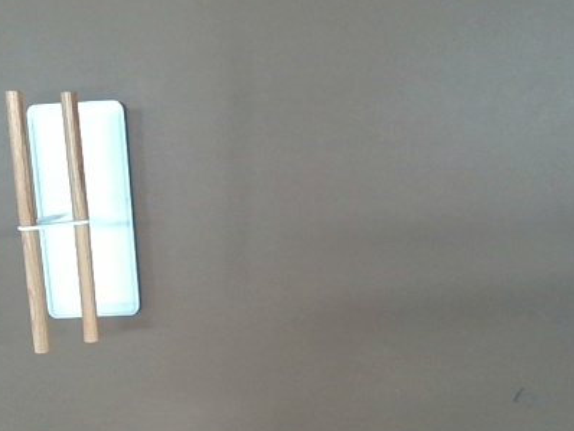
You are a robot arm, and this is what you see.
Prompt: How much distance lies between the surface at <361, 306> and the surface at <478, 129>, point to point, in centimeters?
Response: Around 23.7cm

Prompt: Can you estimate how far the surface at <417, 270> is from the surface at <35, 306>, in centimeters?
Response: Around 41.7cm

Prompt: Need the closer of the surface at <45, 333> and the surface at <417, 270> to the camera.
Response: The surface at <45, 333>

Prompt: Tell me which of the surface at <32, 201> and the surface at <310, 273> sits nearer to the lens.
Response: The surface at <32, 201>

